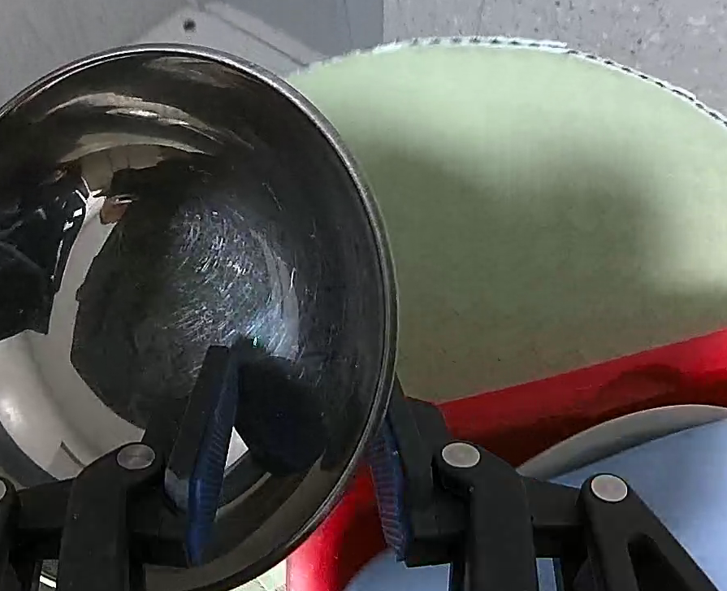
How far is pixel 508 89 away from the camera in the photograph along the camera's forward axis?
25.8 centimetres

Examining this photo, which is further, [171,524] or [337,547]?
[337,547]

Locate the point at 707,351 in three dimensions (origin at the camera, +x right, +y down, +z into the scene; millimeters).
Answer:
(112, 22, 135)

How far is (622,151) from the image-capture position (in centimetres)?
24.5

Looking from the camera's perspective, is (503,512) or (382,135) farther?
(382,135)

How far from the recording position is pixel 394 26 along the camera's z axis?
3.229 feet

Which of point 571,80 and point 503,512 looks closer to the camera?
point 503,512

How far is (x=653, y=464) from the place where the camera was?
0.379 ft

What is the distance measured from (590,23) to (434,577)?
0.82 m

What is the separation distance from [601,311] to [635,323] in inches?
0.77

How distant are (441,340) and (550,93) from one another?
0.510 ft

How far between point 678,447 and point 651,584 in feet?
0.24

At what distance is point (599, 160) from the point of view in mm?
243

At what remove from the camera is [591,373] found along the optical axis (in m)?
0.13

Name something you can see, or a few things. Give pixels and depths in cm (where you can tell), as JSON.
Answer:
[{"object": "pale blue plate", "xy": [669, 511]}, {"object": "red plastic tray", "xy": [710, 357], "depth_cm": 13.4}, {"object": "pale green checked cloth", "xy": [588, 219], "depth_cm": 23.4}]

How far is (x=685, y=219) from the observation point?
23.1 centimetres

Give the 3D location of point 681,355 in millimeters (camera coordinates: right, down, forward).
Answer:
(100, 22, 134)

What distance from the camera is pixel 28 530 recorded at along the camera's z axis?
62 mm
